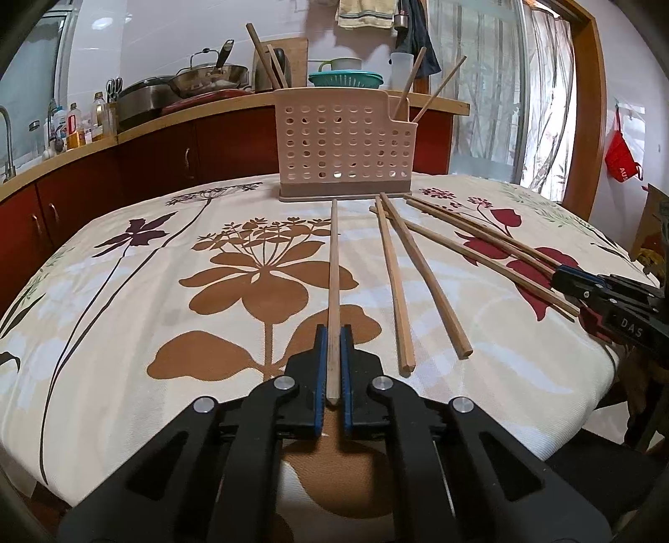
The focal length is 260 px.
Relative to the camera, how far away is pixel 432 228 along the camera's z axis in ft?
0.835

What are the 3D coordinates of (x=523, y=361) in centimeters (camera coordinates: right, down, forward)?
(10.7, 5.2, 11.0)

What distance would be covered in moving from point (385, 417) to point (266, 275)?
13.8cm

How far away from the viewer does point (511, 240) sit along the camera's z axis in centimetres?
22.7

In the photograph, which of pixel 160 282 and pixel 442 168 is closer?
pixel 160 282

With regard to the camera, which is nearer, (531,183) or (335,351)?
(335,351)

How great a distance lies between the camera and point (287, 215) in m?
0.279

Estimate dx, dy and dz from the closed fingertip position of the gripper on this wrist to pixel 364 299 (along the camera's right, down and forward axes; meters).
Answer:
(0.019, -0.016, 0.028)

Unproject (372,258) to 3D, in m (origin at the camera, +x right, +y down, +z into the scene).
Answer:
(0.030, -0.009, 0.201)

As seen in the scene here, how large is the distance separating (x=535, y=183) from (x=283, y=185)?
1802mm

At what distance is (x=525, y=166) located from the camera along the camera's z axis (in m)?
1.210

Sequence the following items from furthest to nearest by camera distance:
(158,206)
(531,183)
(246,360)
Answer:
1. (531,183)
2. (158,206)
3. (246,360)

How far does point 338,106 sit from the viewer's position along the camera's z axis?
0.844 ft

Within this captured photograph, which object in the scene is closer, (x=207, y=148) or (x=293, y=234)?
(x=293, y=234)

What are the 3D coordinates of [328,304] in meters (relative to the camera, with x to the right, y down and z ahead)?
(-0.003, 0.021, 0.153)

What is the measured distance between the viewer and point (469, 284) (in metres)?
0.170

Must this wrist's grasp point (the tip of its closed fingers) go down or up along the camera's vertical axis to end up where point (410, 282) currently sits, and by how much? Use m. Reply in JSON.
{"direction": "up", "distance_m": 0.026}

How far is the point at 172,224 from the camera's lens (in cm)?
27.2

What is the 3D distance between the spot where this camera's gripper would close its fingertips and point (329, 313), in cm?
1.8

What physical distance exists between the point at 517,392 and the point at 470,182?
468 mm

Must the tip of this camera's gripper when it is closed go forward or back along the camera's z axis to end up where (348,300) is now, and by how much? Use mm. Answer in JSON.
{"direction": "forward", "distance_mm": 26}

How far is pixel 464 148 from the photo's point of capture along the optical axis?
1.249 metres

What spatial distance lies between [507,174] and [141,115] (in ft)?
6.421

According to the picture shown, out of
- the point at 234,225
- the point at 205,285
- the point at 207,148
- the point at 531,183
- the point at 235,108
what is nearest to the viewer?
the point at 205,285

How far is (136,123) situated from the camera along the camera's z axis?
0.672 metres

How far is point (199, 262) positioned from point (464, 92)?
5.167 ft

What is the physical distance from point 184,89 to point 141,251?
85.2 centimetres
